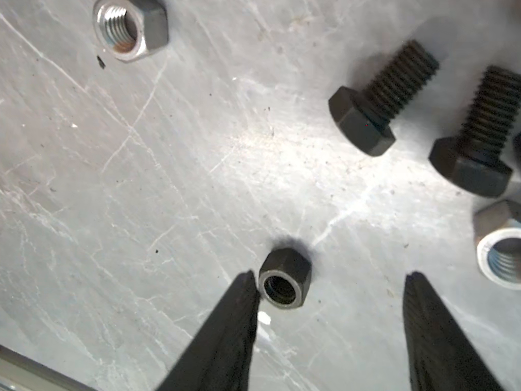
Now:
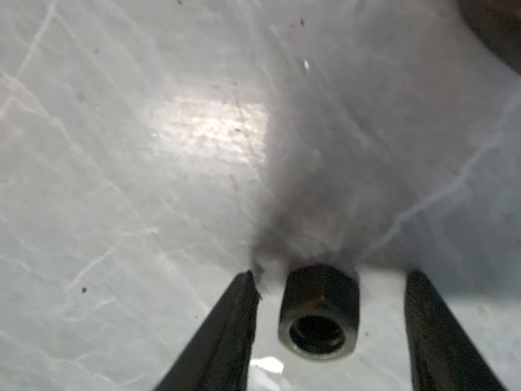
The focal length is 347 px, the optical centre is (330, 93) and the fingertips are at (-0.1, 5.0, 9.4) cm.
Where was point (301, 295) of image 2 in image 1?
[271, 262]
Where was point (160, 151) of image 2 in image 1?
[199, 171]
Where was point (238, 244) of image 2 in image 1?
[241, 230]
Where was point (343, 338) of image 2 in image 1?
[295, 294]
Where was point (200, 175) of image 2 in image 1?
[220, 186]
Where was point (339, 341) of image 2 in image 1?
[293, 296]
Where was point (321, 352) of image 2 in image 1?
[283, 302]
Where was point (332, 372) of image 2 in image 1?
[300, 328]
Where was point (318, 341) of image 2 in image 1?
[281, 295]
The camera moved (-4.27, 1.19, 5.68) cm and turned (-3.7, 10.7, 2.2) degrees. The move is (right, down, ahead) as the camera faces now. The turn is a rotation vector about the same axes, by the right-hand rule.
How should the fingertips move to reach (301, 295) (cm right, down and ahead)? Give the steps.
Match in image 1: (271, 262)
Lens distortion: small
With the camera's turn undone = (271, 262) rotated by (3.7, -10.7, -2.2) degrees = (211, 246)
Parallax in x = 211 - 301 = -90 px
Pixels from centre = 211 - 330 = -119 px
Depth = (focal length × move right - pixels from centre × move ahead) / parallax = (347 × (-4.27) - (-119) × 5.68) / (-90) = (-1481.69 - (-675.92)) / (-90) = -805.77 / (-90) = 9.0 cm
Right of the camera ≈ -0.8 cm
Down from the camera ≈ 4.9 cm
From the fingertips = (right, down, depth) - fingertips = (-0.8, 4.9, 9.0) - (-0.1, 5.0, 9.4) = (-0.7, -0.1, -0.4) cm
Between the fingers? yes
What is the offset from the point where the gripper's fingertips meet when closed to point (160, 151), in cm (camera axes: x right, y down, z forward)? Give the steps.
Match in image 1: (199, 171)
Lens distortion: small
With the camera's turn undone = (199, 171) rotated by (3.7, -10.7, -2.2) degrees = (124, 161)
Parallax in x = 124 - 160 = -36 px
Pixels from centre = 124 - 330 = -206 px
Depth = (focal length × move right - pixels from centre × move ahead) / parallax = (347 × (-4.27) - (-206) × 5.68) / (-36) = (-1481.69 - (-1170.08)) / (-36) = -311.61 / (-36) = 8.7 cm
Right of the camera = (x - centre x) × depth / focal length = (160 - 330) × 8.7 / 347 = -4.3 cm
Down from the camera = (y - centre y) × depth / focal length = (151 - 93) × 8.7 / 347 = 1.5 cm
From the fingertips = (right, down, depth) - fingertips = (-4.3, 1.5, 8.7) - (-0.1, 5.0, 9.4) = (-4.2, -3.5, -0.7) cm
Between the fingers? no
